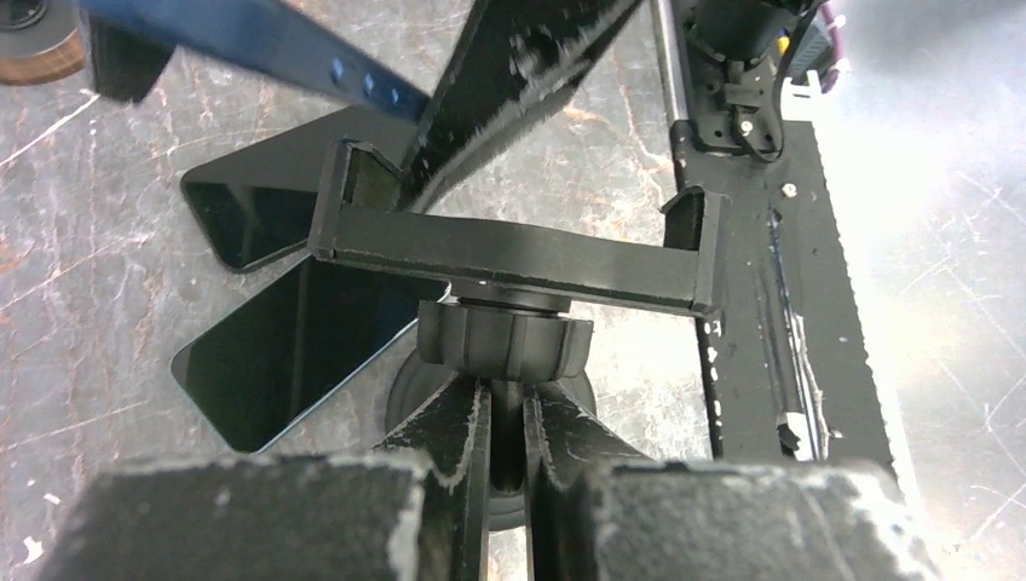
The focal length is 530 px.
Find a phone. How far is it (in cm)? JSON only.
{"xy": [261, 368], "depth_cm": 27.9}
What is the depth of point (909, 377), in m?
0.34
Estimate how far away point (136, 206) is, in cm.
30.0
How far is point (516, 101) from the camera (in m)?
0.10
